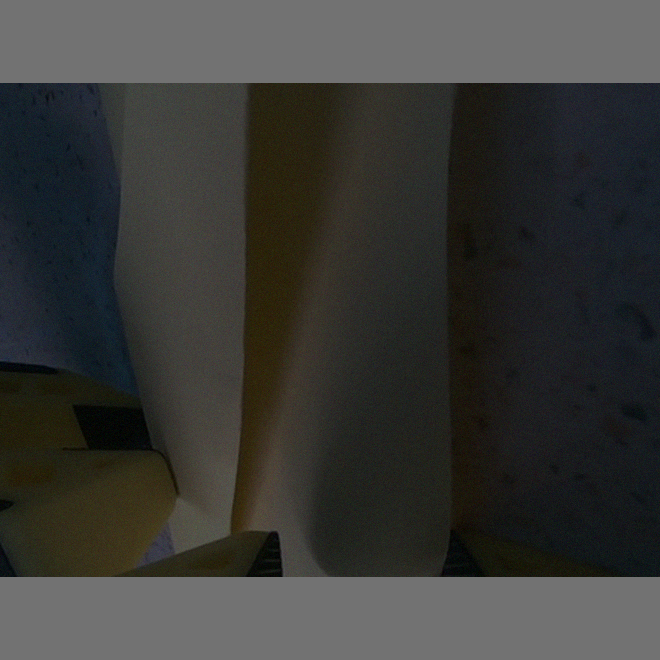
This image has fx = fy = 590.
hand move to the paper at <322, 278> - left: 6mm, up: 43mm, forward: 14mm
